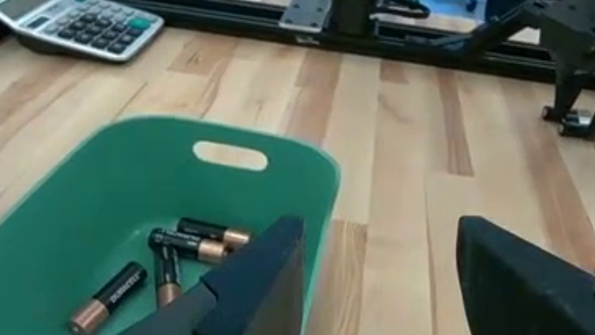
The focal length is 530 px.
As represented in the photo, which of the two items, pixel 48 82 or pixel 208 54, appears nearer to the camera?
pixel 48 82

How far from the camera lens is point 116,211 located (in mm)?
332

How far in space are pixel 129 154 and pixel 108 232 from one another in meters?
0.05

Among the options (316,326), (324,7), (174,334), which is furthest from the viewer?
(324,7)

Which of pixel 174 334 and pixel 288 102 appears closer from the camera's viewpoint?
pixel 174 334

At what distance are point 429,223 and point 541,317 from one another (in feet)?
1.08

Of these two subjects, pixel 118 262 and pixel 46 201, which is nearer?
pixel 46 201

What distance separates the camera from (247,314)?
0.07m

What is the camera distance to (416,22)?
69.7 centimetres

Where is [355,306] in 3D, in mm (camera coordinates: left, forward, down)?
(-36, 325, 85)

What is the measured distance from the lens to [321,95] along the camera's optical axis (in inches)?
21.04

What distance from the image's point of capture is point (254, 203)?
345 mm

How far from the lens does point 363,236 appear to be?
376 millimetres

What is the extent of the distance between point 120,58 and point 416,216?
1.116ft

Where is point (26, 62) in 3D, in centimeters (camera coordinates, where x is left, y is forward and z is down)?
(26.6, 53.9, -10.4)

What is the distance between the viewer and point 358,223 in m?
0.39

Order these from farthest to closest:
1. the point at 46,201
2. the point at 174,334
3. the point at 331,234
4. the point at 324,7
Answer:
the point at 324,7 → the point at 331,234 → the point at 46,201 → the point at 174,334

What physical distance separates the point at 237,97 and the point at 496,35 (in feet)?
1.01

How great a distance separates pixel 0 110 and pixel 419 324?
0.39 m

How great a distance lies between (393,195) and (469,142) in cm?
11.9

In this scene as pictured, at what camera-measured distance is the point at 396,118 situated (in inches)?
20.08

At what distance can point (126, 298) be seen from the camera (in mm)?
306

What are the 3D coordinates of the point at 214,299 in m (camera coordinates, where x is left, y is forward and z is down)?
(0.011, 0.070, 0.017)
